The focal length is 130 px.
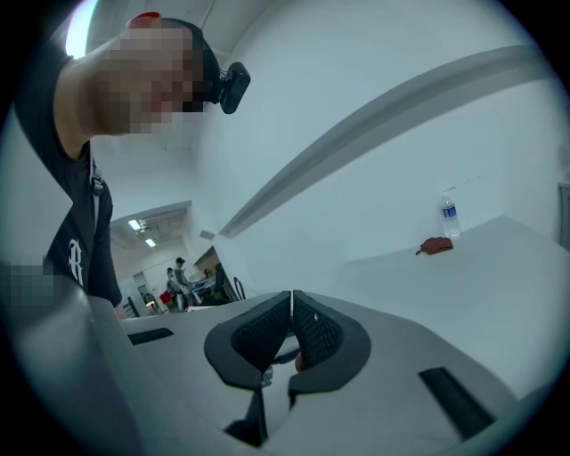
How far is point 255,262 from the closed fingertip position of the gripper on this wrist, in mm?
1340

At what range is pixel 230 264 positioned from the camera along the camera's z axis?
1485 mm

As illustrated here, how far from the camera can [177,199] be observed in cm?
133.5

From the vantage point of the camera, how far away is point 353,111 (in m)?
0.368

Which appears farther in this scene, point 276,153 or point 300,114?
point 276,153

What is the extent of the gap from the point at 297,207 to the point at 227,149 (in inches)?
28.53

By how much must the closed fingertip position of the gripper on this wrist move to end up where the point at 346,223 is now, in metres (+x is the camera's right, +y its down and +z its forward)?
(0.314, -0.066, 0.555)

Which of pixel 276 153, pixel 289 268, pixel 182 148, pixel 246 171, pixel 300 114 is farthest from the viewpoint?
pixel 182 148

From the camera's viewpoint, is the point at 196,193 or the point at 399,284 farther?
the point at 196,193

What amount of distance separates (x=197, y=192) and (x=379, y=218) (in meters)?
1.882

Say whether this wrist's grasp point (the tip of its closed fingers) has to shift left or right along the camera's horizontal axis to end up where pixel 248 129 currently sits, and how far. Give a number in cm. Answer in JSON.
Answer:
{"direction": "left", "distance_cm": 22.9}

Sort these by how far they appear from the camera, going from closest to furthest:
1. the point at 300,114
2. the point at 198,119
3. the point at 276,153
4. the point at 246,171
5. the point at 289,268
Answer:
1. the point at 300,114
2. the point at 276,153
3. the point at 246,171
4. the point at 289,268
5. the point at 198,119

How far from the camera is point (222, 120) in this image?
88.2 cm

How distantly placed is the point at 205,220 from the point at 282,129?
4.473 ft

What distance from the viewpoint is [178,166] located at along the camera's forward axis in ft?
4.683

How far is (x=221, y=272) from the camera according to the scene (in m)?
2.003

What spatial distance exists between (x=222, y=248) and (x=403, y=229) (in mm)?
1637

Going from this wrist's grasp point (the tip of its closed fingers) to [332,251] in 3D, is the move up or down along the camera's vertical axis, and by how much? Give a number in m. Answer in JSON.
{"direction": "down", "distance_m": 0.100}

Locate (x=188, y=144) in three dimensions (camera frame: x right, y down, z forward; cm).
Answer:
(-140.4, -115.8, 149.9)

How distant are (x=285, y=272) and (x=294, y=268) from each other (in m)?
0.127

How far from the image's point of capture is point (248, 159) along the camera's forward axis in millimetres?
799

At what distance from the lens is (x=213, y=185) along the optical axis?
4.129 feet

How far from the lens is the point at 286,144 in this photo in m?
0.596

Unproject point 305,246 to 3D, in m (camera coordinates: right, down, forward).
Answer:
(0.122, 0.137, 0.877)

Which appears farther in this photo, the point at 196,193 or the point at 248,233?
the point at 196,193

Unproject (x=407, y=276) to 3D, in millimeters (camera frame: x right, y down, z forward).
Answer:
(584, 247, 496)

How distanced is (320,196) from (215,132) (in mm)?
1119
